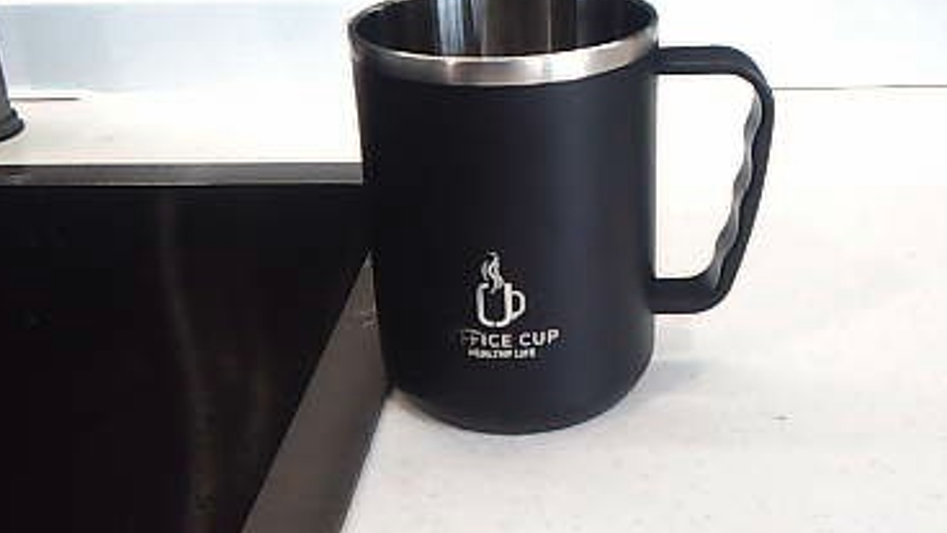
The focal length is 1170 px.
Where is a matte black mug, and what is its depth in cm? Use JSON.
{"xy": [500, 96], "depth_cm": 28.4}
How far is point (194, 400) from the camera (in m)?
0.535
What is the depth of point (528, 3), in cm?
34.4
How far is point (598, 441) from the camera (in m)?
0.323
